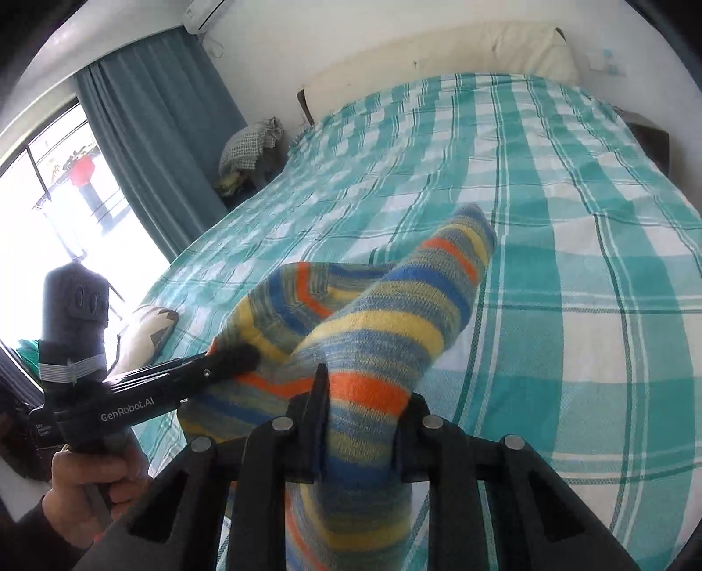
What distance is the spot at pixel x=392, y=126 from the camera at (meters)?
1.001 m.

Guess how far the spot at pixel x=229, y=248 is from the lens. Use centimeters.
81.8 cm.

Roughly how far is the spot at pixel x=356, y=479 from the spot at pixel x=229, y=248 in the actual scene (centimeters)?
88.3 cm.

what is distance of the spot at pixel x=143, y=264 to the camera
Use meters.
1.762 m.

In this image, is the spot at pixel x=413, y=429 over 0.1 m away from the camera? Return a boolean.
False

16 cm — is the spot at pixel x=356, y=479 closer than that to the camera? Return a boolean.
True

